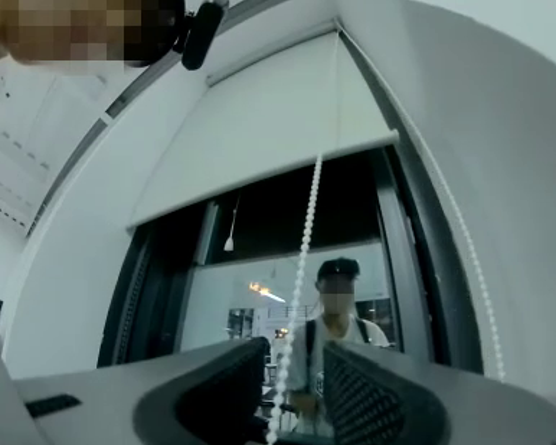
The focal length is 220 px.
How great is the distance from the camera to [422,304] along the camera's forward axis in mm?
235

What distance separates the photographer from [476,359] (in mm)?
145

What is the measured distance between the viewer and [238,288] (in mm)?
637

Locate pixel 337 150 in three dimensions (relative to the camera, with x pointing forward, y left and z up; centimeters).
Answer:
(36.2, -10.3, 12.7)

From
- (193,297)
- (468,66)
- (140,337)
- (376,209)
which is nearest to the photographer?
(468,66)

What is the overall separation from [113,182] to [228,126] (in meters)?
0.396

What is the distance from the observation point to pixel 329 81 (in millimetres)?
528

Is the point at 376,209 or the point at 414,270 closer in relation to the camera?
the point at 414,270

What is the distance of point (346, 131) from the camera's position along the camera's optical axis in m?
0.379

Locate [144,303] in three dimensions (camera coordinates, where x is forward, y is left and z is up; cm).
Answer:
(56.7, 39.4, -23.2)

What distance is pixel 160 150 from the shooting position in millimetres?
778

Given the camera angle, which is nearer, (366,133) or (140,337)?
(366,133)

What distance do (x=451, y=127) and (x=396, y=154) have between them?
18.1 cm

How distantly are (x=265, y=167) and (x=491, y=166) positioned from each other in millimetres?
366

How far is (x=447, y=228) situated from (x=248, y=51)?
1.240 metres

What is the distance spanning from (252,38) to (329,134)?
0.970 meters

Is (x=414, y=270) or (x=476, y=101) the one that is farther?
(x=414, y=270)

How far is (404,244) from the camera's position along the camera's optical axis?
284 millimetres

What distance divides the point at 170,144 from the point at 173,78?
37.1 centimetres

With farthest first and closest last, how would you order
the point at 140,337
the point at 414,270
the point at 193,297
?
the point at 193,297 > the point at 140,337 > the point at 414,270

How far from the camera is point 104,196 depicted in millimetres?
557

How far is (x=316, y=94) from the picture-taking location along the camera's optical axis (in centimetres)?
51.1

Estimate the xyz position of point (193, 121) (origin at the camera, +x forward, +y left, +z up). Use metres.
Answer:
(0.837, 0.351, 0.416)
